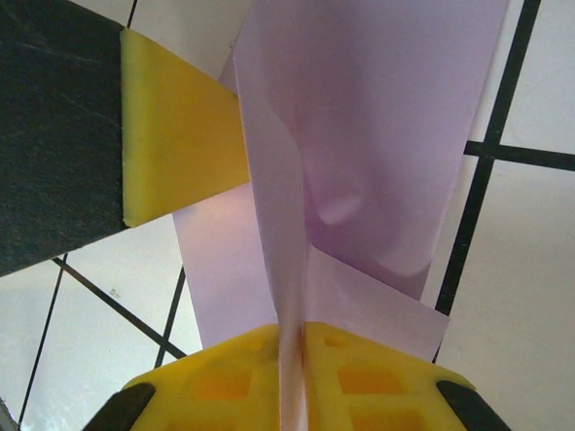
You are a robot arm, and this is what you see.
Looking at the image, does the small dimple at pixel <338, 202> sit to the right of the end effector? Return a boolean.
True
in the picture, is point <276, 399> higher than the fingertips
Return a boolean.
False
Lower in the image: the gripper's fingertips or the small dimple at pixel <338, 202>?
The gripper's fingertips
